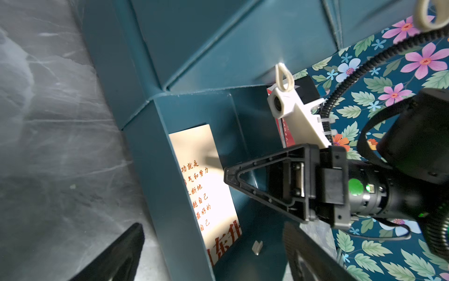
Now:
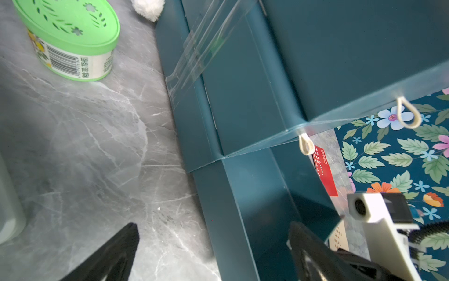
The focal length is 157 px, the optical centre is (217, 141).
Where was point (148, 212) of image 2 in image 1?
[51, 194]
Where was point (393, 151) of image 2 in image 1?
[347, 104]
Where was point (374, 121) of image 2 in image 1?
[334, 75]
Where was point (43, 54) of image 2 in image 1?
out of view
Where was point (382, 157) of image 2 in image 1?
[337, 110]
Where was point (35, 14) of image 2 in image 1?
out of view
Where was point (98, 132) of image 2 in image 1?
out of view
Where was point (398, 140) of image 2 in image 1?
[352, 93]
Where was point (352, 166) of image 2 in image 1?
hidden
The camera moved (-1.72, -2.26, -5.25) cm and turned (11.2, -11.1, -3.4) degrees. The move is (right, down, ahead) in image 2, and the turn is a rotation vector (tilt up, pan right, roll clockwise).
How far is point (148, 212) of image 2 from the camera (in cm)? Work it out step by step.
Match in image 1: (51, 194)
Lens distortion: small, but non-square pixels can throw off triangulation
Depth ~ 16.5 cm
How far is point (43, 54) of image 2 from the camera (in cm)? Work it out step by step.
Match in image 1: out of view, so can't triangulate
Depth ~ 13.7 cm
